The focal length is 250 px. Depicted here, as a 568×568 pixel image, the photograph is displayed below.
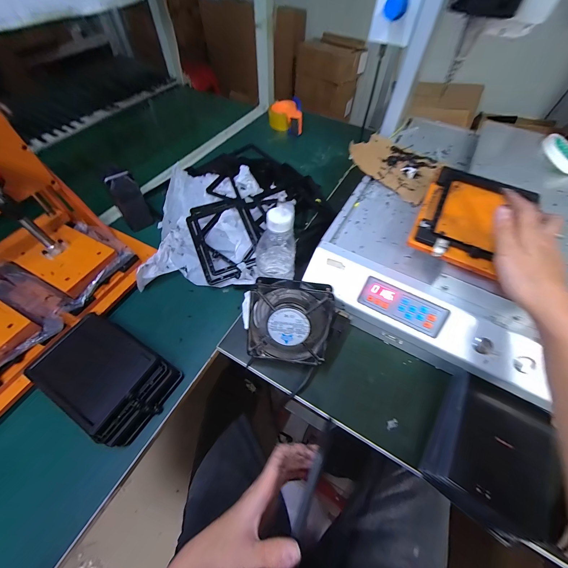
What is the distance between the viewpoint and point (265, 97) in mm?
894

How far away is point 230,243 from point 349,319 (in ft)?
0.96

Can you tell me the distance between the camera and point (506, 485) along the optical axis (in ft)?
1.12

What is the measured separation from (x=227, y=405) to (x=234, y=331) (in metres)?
0.24

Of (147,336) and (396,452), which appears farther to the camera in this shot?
(147,336)

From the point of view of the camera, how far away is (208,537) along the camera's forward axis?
252 millimetres

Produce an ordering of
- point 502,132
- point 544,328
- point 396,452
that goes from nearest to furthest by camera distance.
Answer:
point 544,328 → point 396,452 → point 502,132

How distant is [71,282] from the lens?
42.0 centimetres

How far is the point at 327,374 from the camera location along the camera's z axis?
40.0 centimetres

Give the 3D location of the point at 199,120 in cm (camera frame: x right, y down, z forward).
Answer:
(-40.8, -79.0, 120.8)

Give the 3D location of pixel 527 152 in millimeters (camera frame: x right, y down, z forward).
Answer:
(493, -266, 507)

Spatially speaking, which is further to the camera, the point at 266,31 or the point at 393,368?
the point at 266,31

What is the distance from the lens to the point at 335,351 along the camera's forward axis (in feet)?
1.35

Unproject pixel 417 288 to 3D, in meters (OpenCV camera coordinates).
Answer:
(0.188, 0.006, 0.353)

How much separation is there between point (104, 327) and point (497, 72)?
2397mm

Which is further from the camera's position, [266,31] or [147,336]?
[266,31]

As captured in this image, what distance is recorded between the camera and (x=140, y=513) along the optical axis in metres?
0.87

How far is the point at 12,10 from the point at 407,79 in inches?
25.37

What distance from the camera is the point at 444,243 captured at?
1.044 ft

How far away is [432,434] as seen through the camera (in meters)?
0.34

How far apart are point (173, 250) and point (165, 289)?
8.3 centimetres

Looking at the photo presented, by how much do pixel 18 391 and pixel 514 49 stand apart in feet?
8.25

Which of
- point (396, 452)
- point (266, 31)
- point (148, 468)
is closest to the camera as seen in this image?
point (396, 452)
